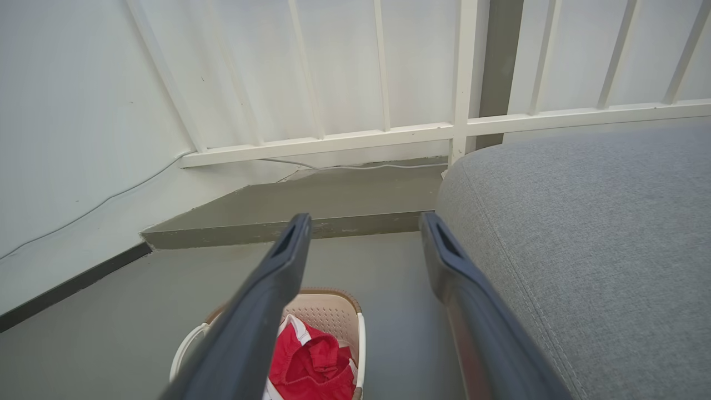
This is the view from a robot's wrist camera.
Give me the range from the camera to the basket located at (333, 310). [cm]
About 49.7 centimeters from the camera.
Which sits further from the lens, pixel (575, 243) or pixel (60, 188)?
I think pixel (60, 188).
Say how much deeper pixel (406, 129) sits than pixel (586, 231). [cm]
52.4 centimeters behind.
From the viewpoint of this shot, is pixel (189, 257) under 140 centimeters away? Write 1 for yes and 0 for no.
1
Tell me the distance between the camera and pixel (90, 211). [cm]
Its depth is about 75.0 centimeters.
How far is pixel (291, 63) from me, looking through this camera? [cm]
It's 91.6 centimeters away.
